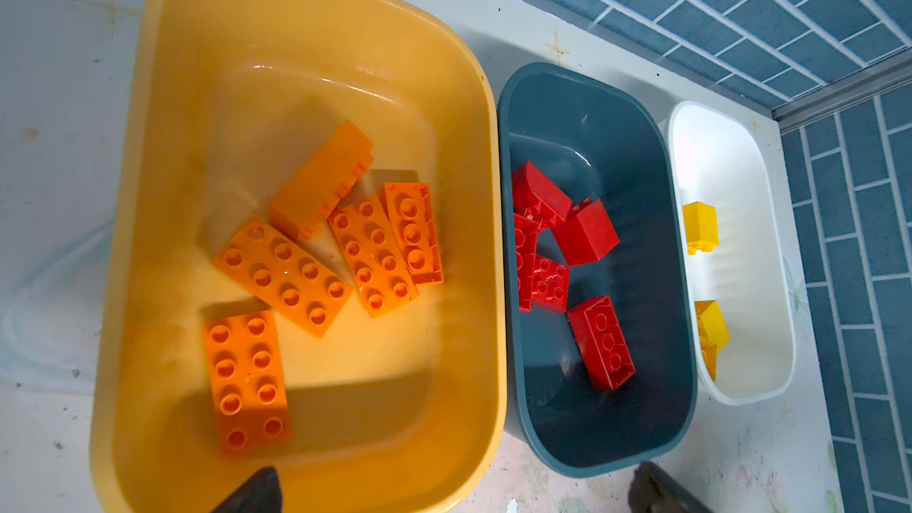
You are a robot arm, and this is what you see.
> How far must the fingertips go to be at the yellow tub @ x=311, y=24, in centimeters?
The yellow tub @ x=311, y=24 is 22 centimeters away.
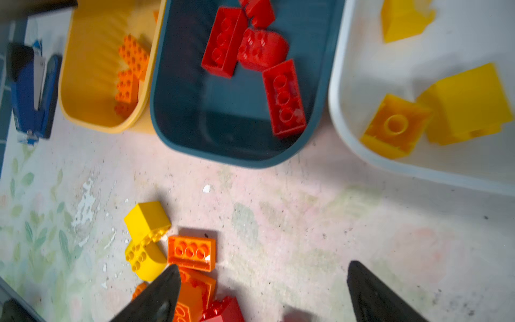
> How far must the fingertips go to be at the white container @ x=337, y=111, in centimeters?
The white container @ x=337, y=111 is 10 centimeters away.
